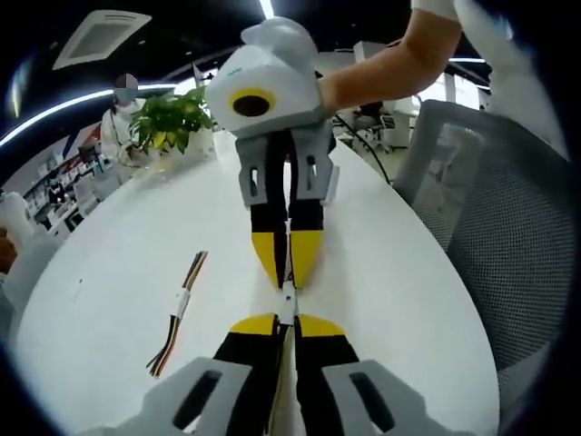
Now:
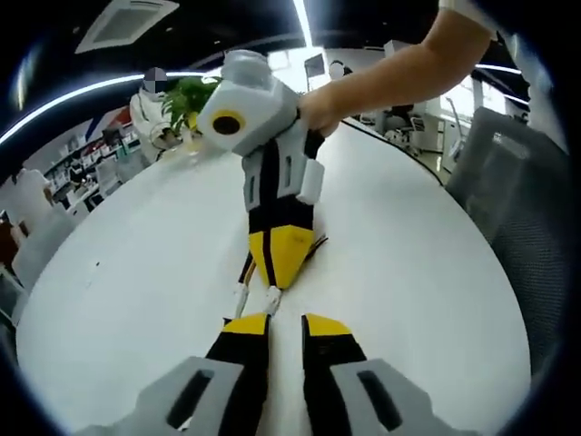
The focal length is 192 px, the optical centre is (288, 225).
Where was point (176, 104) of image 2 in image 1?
[143, 124]
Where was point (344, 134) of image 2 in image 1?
hidden
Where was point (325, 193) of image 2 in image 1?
hidden
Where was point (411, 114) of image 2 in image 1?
[381, 113]
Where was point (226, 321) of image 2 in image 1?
[174, 317]
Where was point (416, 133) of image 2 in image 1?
[386, 131]
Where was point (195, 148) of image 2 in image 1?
[163, 166]
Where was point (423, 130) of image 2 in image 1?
[393, 127]
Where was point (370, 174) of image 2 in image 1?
hidden
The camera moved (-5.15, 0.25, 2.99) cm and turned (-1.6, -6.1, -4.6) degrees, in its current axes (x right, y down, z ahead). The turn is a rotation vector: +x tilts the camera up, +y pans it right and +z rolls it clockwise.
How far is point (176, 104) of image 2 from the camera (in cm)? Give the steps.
In image 1: (143, 124)
Lens distortion: too large to triangulate
Depth ≈ 46.8 cm
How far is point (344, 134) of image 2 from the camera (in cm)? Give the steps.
In image 1: hidden, so can't triangulate
Depth ≈ 57.9 cm
